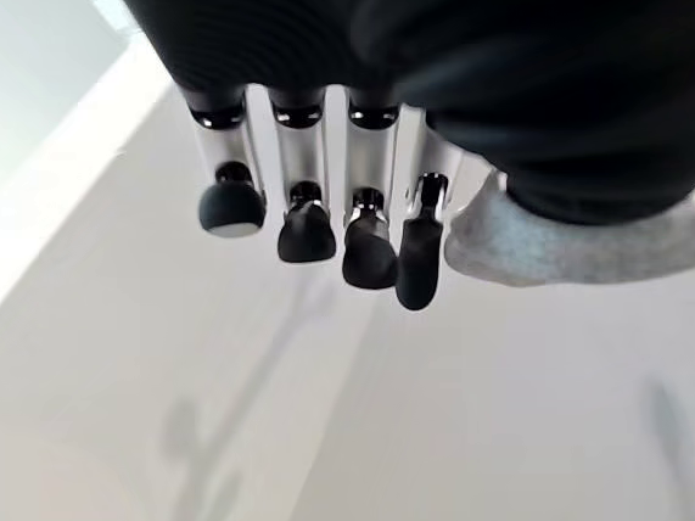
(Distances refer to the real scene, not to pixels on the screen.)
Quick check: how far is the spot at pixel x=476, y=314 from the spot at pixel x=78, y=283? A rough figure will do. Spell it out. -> Five hundred fifty millimetres.
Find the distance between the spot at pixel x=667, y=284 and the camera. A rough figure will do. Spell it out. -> Five hundred forty-eight millimetres.
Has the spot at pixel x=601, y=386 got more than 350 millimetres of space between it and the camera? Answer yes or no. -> Yes.
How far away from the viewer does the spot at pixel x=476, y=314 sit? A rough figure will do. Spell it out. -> Six hundred thirty-four millimetres.
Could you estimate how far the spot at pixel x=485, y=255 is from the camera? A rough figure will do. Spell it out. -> One hundred ten millimetres.
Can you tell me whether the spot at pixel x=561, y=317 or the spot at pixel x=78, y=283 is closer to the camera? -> The spot at pixel x=78, y=283.
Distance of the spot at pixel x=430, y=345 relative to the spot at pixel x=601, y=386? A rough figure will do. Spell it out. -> Two hundred forty-eight millimetres.
